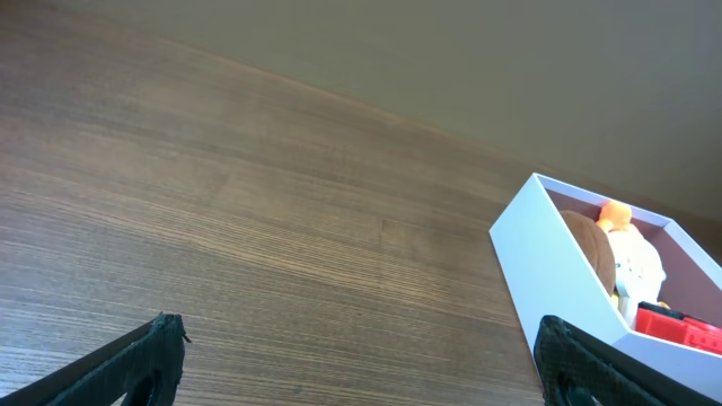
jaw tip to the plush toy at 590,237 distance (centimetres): 31
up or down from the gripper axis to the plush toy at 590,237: down
